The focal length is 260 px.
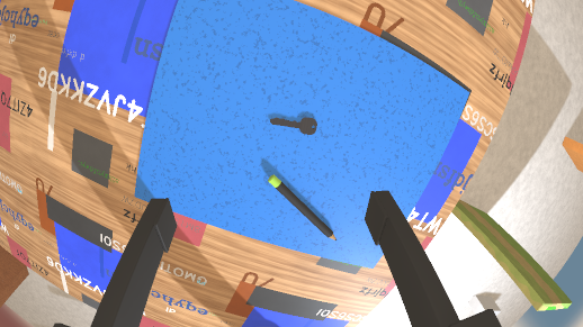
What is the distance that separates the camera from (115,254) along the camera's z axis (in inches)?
13.83

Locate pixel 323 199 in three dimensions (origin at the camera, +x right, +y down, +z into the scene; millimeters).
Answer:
(40, 45, 326)

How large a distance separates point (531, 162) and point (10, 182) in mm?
2656

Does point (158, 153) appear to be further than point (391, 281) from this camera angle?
No

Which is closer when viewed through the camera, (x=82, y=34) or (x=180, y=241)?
(x=82, y=34)

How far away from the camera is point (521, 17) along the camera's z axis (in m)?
0.24

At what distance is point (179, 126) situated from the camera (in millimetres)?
281

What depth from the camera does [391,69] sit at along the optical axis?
0.27m

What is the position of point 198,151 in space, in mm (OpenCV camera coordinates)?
(-108, -14, 293)

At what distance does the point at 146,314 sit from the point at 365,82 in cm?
55.7

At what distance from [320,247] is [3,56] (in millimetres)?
596

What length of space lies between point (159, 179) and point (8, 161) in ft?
1.13

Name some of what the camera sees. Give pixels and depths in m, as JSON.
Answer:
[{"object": "key", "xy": [301, 125], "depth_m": 0.287}, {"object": "pen", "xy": [301, 206], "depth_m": 0.316}]

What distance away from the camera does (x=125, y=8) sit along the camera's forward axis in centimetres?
22.4

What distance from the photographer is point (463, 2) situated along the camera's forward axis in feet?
0.80

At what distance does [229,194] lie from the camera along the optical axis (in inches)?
12.46

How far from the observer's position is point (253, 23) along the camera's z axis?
9.66 inches

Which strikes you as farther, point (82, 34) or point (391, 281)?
point (391, 281)
